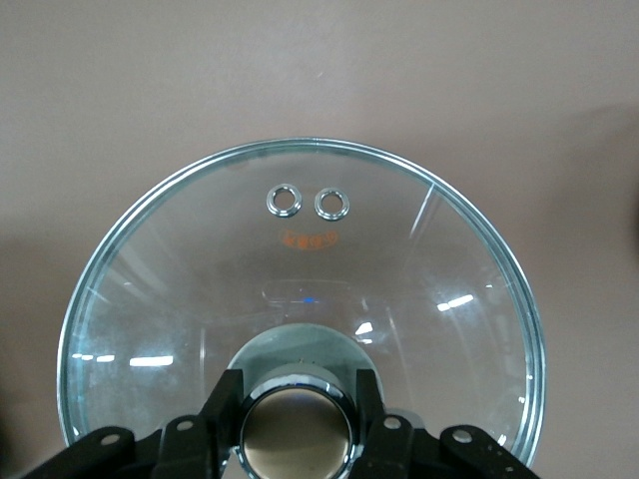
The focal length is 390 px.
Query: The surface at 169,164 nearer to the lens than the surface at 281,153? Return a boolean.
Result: false
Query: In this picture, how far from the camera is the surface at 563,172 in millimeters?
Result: 384 mm
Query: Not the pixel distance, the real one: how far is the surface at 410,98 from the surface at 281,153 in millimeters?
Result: 214 mm
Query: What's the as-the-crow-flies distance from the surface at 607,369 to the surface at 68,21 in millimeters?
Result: 670 mm
